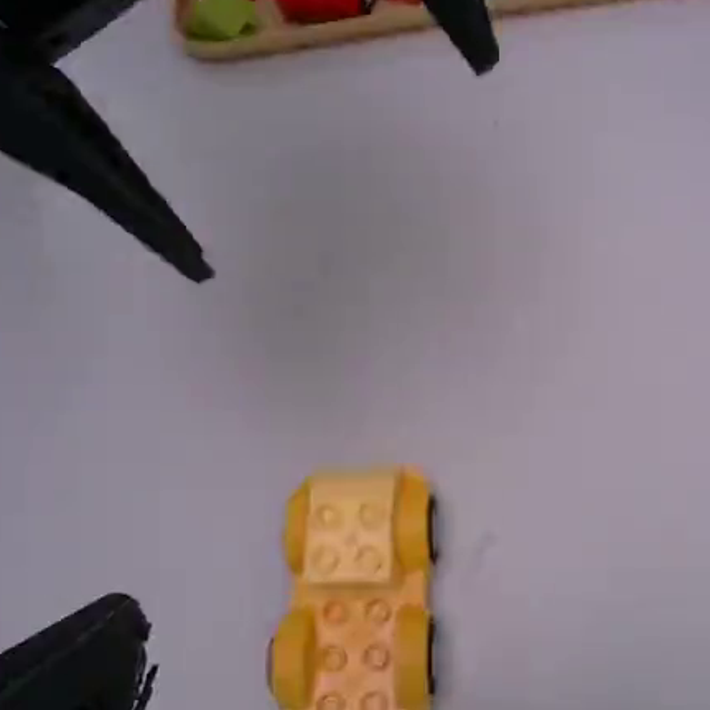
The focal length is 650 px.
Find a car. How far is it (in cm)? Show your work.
Position in the image: (355, 600)
Edge pixels: (291, 597), (431, 599)
Apparent span = sqrt((431 - 291)^2 + (599 - 597)^2) = 140 px
True span ≈ 5.3 cm
Depth = focal length * true span / apparent span = 650 * 5.3 / 140 = 24.6 cm
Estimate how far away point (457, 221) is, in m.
0.343
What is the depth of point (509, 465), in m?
0.284
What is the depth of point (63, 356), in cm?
32.7
